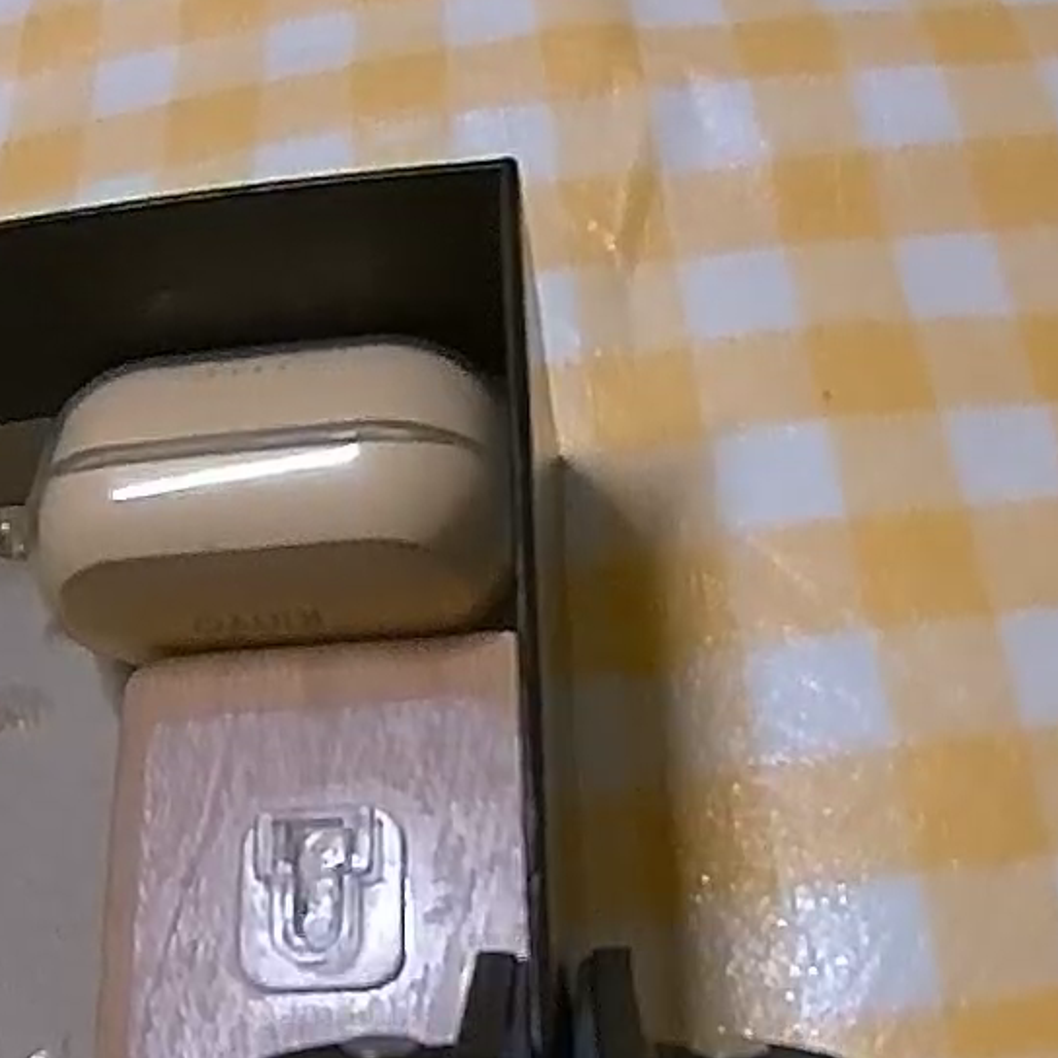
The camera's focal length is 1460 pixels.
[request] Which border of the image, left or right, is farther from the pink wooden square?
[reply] right
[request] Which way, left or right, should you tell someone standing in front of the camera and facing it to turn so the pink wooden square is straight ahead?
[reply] right
